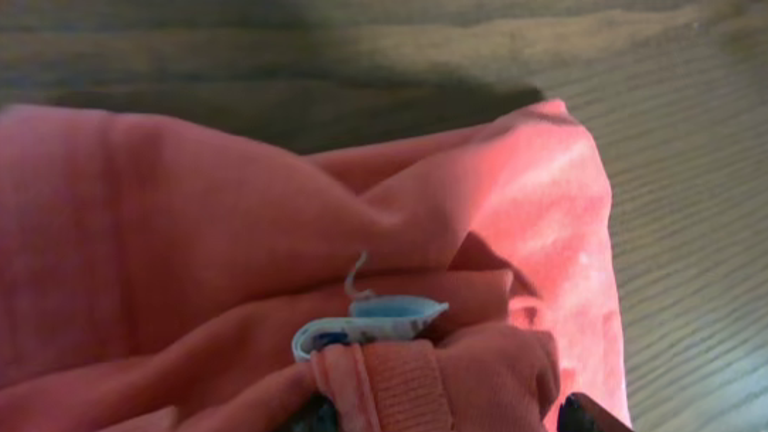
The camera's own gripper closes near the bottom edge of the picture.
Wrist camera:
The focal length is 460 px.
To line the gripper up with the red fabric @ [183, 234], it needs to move 3in left.
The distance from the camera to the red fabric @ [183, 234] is 5in.
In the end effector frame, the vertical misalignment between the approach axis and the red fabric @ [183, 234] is 1in up.
